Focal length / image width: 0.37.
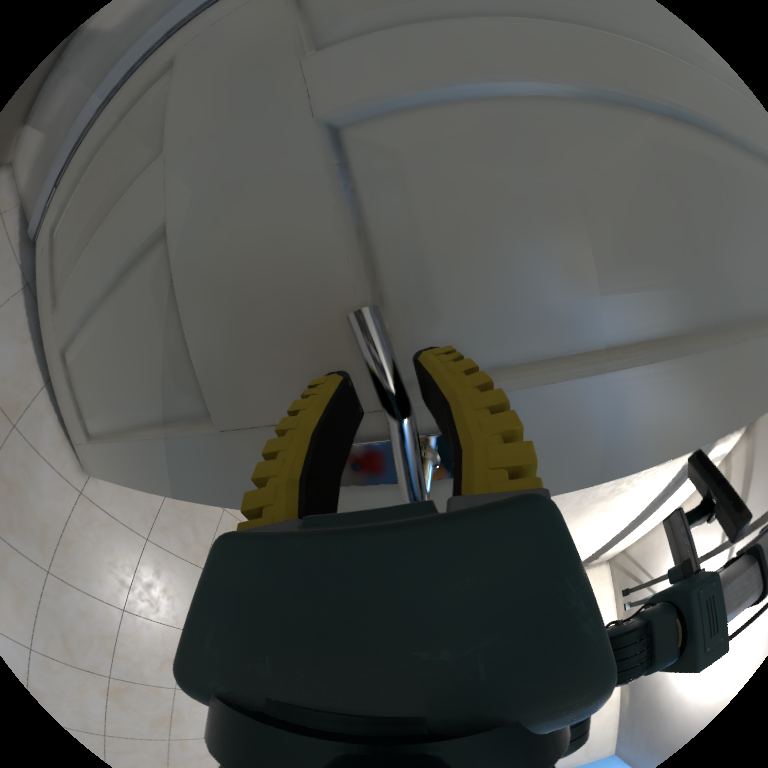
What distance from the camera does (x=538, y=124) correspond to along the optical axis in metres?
0.12

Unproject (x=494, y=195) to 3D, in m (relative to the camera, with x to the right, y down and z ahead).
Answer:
(0.073, -0.124, 0.148)

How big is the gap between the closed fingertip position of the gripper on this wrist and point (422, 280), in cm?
8.5

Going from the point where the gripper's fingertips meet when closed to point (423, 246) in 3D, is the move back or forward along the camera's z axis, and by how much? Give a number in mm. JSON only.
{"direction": "forward", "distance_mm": 30}

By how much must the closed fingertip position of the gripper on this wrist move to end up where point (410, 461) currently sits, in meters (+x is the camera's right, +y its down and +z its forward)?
(0.012, 0.037, 0.000)

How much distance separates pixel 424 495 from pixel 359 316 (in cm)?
10.2

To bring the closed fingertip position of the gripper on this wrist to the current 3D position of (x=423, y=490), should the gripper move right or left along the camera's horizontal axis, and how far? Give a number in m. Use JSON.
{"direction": "right", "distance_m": 0.020}

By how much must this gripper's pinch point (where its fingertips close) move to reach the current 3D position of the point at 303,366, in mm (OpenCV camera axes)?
(-63, -16, 69)

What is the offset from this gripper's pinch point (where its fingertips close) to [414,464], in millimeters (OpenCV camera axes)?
(14, 39, 1)

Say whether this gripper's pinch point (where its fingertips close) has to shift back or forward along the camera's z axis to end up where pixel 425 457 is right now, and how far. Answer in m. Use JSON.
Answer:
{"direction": "forward", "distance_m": 0.056}

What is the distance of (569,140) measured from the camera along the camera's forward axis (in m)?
0.12

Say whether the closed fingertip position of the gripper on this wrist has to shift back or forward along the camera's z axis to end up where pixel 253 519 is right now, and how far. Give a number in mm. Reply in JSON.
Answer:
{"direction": "back", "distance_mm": 66}

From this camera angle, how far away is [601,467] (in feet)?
0.60

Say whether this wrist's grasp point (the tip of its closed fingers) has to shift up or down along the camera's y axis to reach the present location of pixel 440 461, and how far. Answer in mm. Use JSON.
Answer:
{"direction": "down", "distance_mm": 55}

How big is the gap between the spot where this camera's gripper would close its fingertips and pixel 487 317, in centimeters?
8.9

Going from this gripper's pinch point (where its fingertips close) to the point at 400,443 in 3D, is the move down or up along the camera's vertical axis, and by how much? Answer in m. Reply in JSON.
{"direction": "down", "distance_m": 0.027}

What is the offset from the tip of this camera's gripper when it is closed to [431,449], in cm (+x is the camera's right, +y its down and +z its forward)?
(3.3, 4.5, 6.0)

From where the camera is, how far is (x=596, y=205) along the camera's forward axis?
13.1cm
